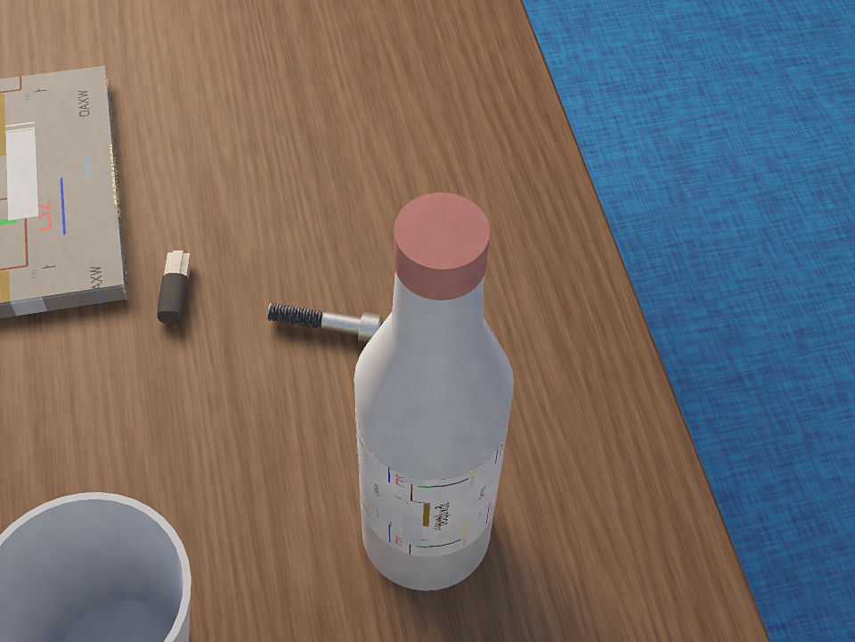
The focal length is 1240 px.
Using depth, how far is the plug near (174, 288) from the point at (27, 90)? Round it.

17 cm.

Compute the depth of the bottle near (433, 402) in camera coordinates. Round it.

43 cm.

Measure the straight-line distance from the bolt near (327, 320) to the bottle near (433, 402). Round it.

20 cm.

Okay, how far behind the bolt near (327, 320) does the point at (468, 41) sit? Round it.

13 cm.

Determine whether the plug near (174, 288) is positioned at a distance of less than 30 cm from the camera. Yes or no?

No.

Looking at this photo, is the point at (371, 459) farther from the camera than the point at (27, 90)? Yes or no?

No.

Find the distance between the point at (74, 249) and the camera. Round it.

65 cm.

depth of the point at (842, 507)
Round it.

152 cm.

